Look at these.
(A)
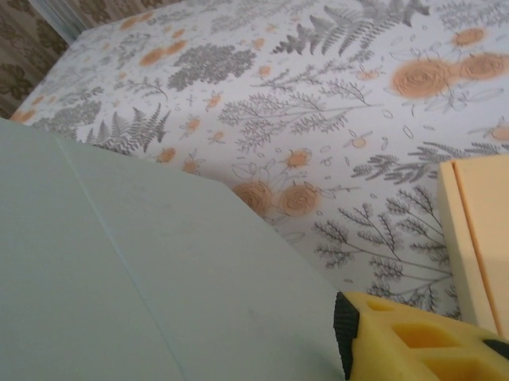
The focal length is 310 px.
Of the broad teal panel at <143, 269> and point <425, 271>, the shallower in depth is the broad teal panel at <143, 269>.
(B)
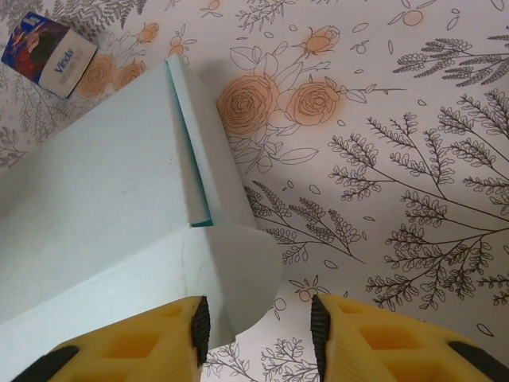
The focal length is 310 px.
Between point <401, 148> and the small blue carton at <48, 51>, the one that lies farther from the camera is the small blue carton at <48, 51>.
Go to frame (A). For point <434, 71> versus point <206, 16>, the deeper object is point <206, 16>.
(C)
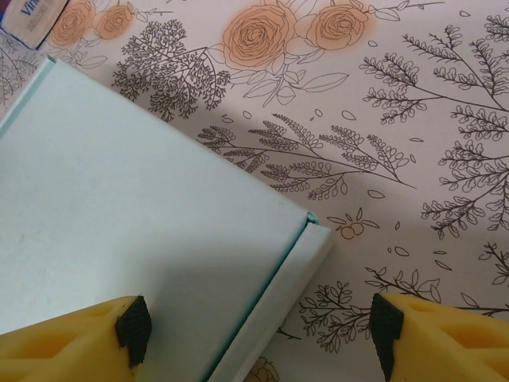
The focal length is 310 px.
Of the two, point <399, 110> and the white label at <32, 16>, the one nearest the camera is point <399, 110>.
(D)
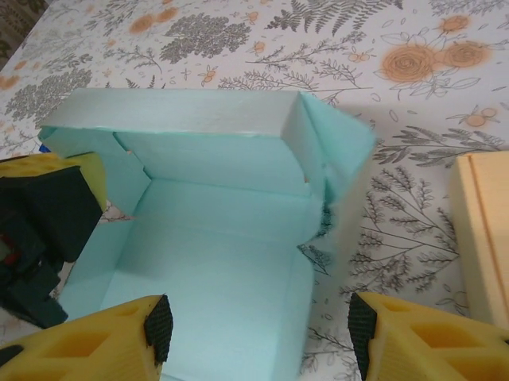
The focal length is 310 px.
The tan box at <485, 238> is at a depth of 153 millimeters.
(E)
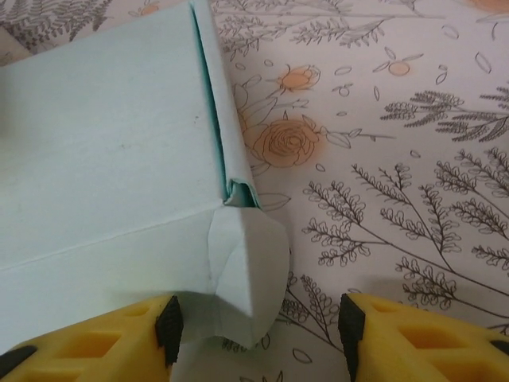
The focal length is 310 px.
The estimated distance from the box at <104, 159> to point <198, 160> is 33 millimeters.
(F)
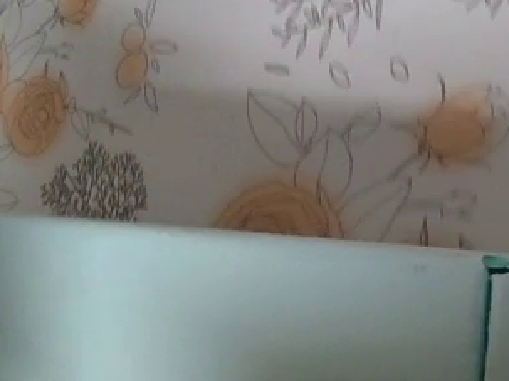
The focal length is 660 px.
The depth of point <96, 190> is 201 millimeters.
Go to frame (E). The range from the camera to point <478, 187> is 112 millimeters.
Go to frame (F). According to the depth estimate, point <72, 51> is 221 millimeters from the camera.
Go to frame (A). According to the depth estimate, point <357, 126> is 245 millimeters from the camera.
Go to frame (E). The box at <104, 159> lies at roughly 100 millimeters from the camera.
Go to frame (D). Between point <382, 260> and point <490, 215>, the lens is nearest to point <490, 215>.
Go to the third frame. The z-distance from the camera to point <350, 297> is 116 millimeters.
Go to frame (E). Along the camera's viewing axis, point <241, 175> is 87 millimeters out.
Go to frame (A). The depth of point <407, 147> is 219 millimeters.
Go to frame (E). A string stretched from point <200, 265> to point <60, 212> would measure 47 millimeters.
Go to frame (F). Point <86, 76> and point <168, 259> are 124 millimeters apart.
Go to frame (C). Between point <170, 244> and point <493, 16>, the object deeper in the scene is point <493, 16>.
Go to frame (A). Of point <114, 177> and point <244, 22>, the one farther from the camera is point <244, 22>.
